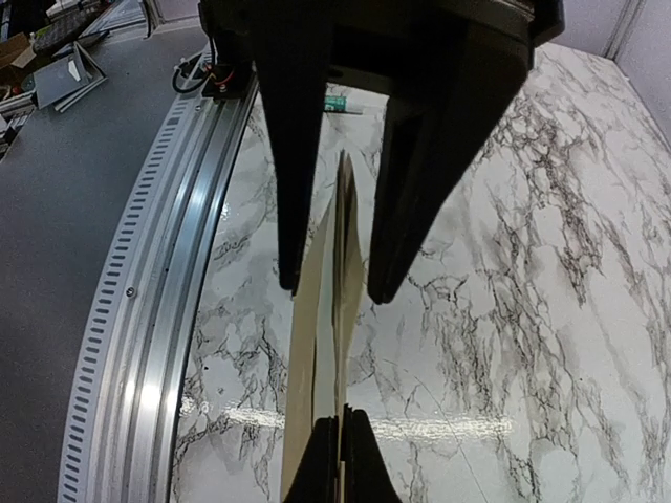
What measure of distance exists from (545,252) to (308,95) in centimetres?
35.4

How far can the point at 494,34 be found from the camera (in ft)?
0.22

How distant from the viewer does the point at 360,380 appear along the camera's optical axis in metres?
0.29

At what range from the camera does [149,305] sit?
0.33m

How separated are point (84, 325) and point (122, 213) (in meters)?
0.14

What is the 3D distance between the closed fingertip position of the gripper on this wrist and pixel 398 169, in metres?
0.09

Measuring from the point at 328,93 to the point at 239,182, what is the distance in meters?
0.18

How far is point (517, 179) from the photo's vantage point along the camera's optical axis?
1.257 ft

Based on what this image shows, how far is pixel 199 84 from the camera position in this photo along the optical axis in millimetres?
477

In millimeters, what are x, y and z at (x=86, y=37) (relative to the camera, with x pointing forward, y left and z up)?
(647, 592, 523)

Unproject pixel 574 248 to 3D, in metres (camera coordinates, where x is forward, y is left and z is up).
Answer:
(0.337, -0.273, 0.001)

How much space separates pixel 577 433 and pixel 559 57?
2.108ft

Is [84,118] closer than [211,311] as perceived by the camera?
No

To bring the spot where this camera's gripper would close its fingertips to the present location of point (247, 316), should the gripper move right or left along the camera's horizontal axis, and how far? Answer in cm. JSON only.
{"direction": "left", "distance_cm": 7.3}

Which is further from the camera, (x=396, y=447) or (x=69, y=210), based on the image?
(x=69, y=210)

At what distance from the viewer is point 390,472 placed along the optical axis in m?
0.25

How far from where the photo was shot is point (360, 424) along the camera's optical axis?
0.279ft

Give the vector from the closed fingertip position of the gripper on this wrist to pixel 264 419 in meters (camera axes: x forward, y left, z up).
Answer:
(0.182, 0.053, -0.089)

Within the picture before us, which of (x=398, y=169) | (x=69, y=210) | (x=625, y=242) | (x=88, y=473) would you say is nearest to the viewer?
(x=398, y=169)

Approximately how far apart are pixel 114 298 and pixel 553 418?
44.6cm

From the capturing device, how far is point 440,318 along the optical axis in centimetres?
31.1

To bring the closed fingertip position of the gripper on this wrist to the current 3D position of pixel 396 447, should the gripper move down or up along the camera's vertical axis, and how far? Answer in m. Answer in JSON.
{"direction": "down", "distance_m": 0.109}

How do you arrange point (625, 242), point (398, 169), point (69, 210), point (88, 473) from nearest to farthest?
point (398, 169), point (88, 473), point (625, 242), point (69, 210)

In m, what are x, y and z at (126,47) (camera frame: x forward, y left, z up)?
(0.598, 0.421, 0.423)

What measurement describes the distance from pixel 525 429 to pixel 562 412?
42 millimetres

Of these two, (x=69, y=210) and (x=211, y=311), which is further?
(x=69, y=210)

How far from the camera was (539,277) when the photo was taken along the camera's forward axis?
32.4cm
